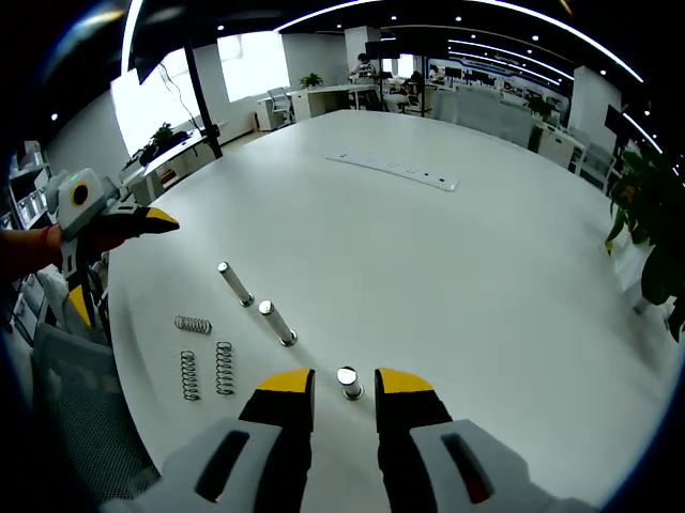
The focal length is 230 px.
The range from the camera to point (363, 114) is 84.3 centimetres.
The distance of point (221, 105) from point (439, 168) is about 491.7 centimetres.
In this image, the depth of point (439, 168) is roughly 41.2 centimetres.
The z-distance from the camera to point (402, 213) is 31.3 centimetres.
